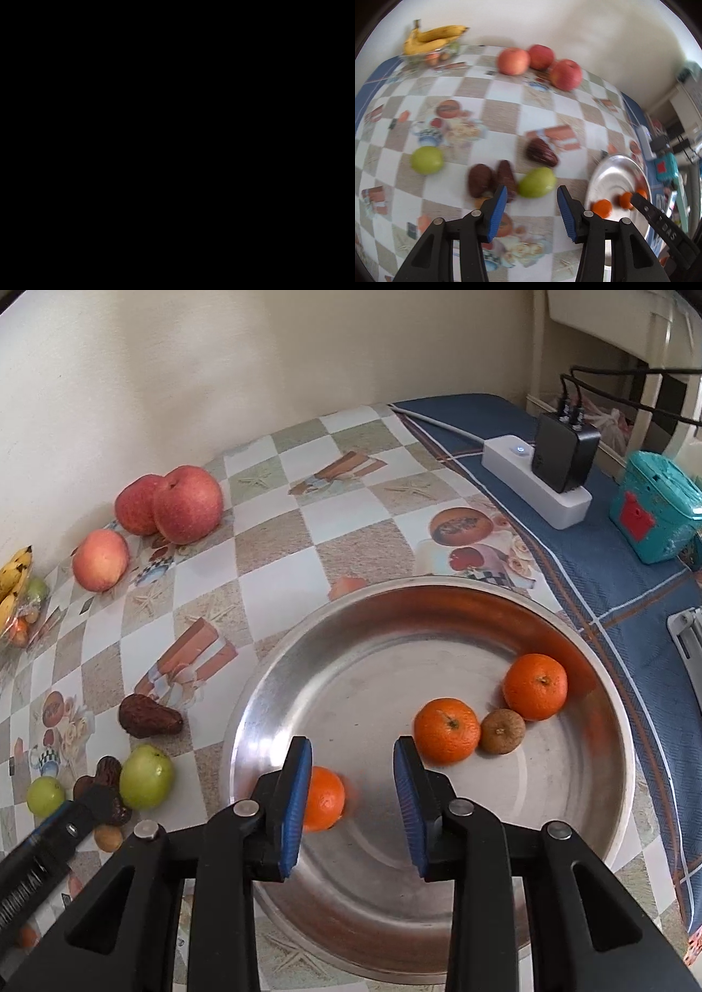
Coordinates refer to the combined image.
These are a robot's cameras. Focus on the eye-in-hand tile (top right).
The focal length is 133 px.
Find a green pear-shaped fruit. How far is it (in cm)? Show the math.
Pixel: (537, 182)
Edge pixels: (519, 194), (553, 173)
Size in pixels = sqrt((553 - 519)**2 + (194 - 173)**2) = 40 px
Real size ~ 5.3 cm
Depth = focal length * real size / size in pixels = 133 * 5.3 / 40 = 17.6 cm
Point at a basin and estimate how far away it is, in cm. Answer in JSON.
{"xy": [611, 173], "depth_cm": 23.8}
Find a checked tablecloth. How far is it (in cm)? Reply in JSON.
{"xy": [496, 112], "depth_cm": 21.7}
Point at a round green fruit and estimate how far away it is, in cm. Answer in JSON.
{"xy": [427, 159], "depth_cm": 13.3}
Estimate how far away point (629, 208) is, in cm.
19.9
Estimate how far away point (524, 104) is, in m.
0.236
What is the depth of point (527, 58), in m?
0.240
